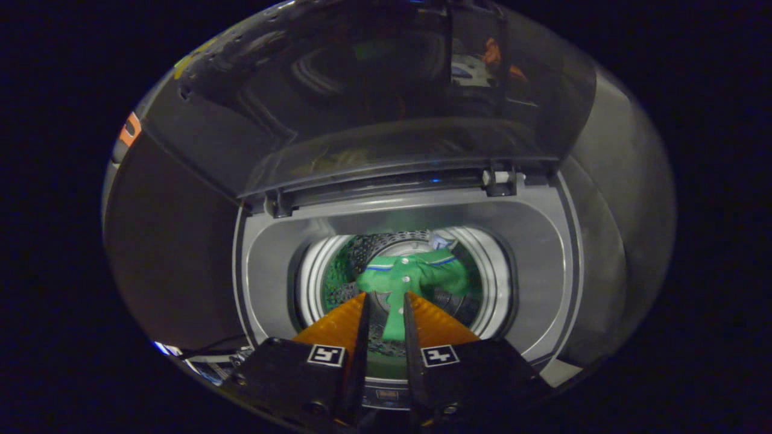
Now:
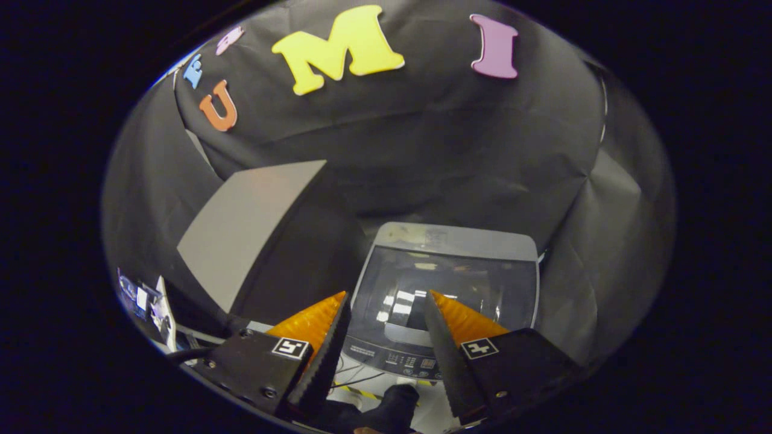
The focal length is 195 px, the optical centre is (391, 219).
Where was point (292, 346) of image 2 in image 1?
on the gripper
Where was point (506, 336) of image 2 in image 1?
on the gripper
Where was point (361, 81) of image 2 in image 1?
out of view
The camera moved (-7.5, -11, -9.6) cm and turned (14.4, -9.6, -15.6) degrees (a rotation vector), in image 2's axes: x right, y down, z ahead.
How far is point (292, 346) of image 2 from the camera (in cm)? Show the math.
Same point in image 1: it moves with the camera, so can't triangulate
Depth by eye ~ 6.0 cm
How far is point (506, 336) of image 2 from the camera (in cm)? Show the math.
Same point in image 1: it moves with the camera, so can't triangulate
Depth by eye ~ 6.5 cm
